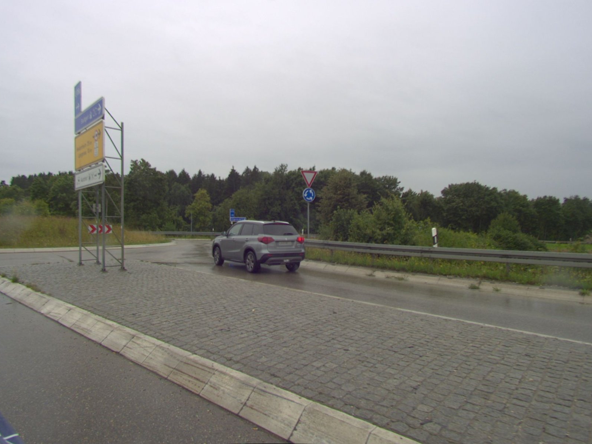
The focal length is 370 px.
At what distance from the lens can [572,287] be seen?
28.1ft

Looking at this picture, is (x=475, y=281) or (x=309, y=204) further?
(x=309, y=204)

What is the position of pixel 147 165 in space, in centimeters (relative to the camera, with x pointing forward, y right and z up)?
(5557, -2284, 851)

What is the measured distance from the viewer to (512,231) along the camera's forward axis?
53794mm

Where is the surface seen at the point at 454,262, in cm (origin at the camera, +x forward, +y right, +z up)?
(1153, 480, -120)

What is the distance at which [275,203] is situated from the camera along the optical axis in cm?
6123

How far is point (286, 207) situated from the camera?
62.0m

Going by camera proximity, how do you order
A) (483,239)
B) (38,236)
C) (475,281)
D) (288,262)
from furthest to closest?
(38,236) > (483,239) > (288,262) > (475,281)

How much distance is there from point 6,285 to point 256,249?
6.06m

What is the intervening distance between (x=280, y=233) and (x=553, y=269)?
25.3ft

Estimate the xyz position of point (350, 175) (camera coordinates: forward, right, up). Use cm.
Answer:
(3028, 441, 364)

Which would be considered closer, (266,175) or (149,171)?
(149,171)

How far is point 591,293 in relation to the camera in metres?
7.95

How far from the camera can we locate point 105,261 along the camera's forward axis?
11269mm

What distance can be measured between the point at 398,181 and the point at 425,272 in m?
64.8

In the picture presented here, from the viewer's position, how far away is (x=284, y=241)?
435 inches

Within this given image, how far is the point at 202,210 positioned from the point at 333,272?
43634mm

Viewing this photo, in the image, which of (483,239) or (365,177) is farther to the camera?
(365,177)

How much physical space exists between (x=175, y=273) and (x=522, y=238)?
55734 millimetres

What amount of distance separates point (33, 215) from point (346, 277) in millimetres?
22337

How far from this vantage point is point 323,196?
64.6 meters

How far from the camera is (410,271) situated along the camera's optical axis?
11.0 m

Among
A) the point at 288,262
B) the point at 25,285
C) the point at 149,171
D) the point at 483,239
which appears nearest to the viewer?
the point at 25,285
